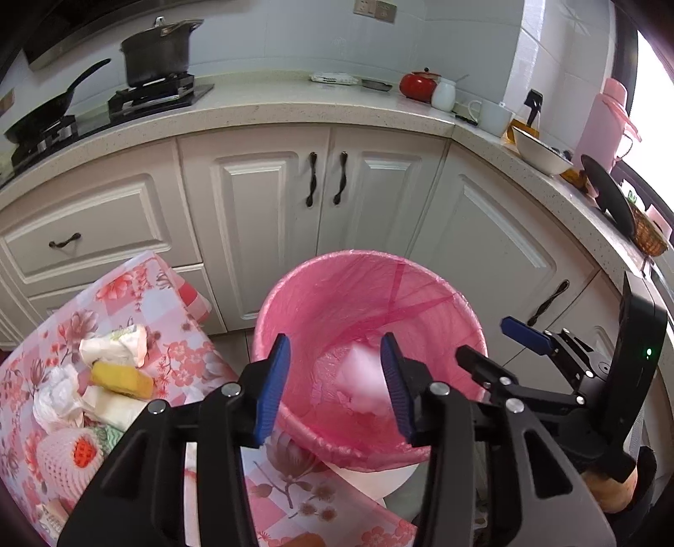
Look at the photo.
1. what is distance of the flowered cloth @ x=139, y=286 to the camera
31.0 cm
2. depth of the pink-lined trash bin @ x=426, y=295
31.6 cm
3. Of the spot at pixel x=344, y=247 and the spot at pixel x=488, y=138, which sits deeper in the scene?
the spot at pixel x=344, y=247
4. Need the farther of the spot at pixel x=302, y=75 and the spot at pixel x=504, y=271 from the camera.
the spot at pixel x=302, y=75
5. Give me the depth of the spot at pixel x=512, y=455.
4.8 cm
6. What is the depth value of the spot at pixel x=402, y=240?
75.1 cm
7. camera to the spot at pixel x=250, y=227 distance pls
56.2 cm
